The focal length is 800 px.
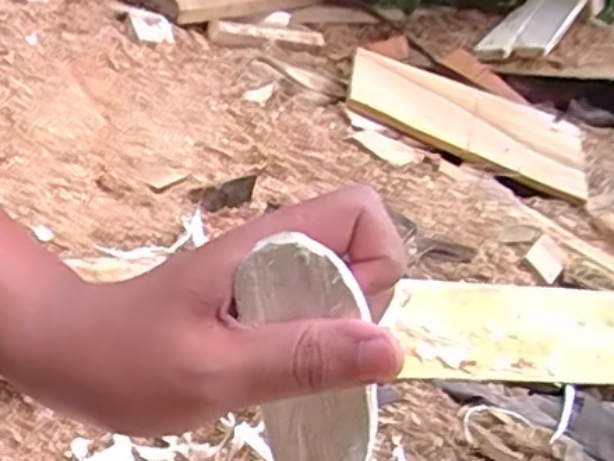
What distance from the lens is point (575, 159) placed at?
104.1 centimetres

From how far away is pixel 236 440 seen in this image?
532 mm

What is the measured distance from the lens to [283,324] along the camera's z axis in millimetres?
252

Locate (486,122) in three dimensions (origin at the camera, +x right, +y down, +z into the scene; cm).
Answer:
(22.1, -13.3, 101.2)

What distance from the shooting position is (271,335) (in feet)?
0.827

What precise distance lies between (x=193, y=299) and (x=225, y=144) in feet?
2.099

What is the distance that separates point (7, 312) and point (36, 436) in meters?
0.282

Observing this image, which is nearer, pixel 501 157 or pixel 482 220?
pixel 482 220

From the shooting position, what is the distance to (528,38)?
1185 mm

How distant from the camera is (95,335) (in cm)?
25.7

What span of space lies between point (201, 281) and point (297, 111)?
716mm

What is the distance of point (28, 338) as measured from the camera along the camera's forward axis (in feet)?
0.877

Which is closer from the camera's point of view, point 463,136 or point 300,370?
point 300,370

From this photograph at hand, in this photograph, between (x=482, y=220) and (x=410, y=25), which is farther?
(x=410, y=25)

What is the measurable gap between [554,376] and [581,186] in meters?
0.436

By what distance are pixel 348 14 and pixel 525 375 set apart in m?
0.824

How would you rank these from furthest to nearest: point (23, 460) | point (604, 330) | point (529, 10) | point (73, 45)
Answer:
1. point (529, 10)
2. point (73, 45)
3. point (604, 330)
4. point (23, 460)

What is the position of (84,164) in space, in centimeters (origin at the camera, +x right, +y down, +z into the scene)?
(-21.9, -6.5, 78.0)

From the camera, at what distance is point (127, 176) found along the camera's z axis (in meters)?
0.766

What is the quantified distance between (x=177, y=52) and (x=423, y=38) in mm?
409

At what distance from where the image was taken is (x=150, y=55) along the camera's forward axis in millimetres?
1011

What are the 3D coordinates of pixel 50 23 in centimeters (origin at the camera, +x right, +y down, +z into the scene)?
(-33.4, -27.0, 103.8)

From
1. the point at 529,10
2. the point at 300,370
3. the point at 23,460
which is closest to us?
the point at 300,370
